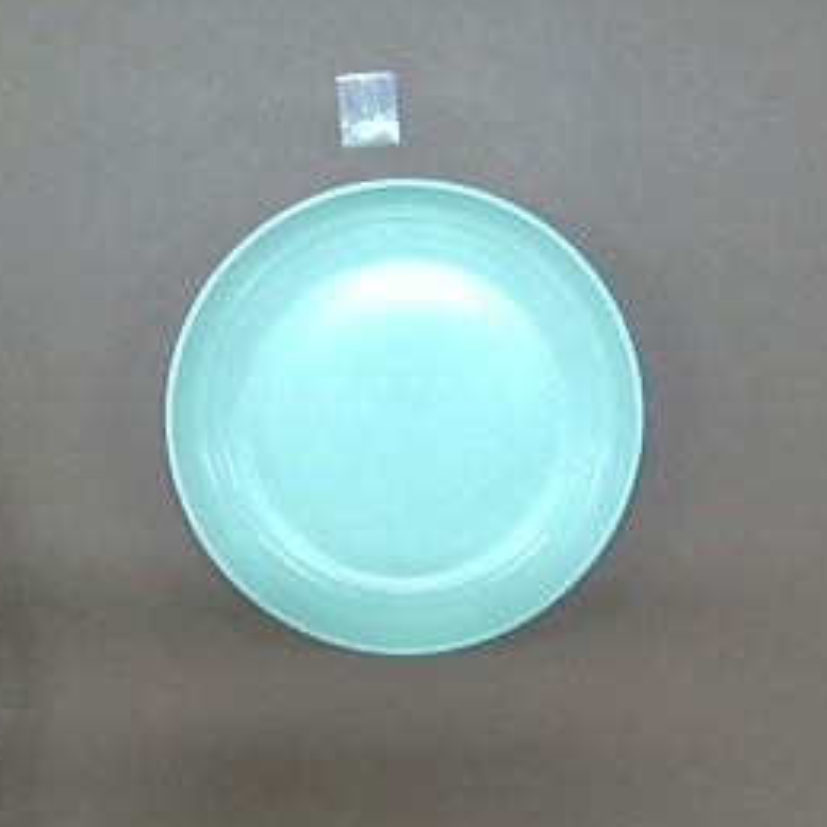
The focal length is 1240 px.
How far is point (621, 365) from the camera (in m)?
0.512
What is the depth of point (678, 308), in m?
0.531
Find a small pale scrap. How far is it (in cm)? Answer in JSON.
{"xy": [368, 106], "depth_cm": 51.8}
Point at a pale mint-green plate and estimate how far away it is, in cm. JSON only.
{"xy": [403, 384], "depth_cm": 53.0}
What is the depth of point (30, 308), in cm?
52.9
